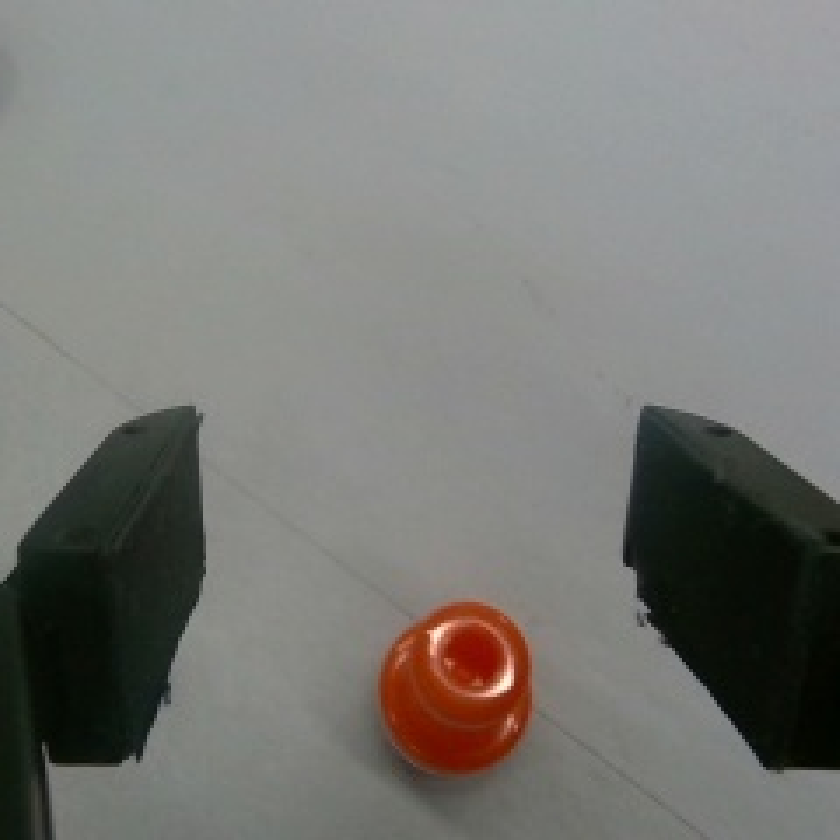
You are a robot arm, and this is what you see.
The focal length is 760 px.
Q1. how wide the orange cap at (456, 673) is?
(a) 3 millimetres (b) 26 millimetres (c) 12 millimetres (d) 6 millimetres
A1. (b) 26 millimetres

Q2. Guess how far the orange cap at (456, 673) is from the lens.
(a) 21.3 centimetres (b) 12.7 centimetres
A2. (b) 12.7 centimetres

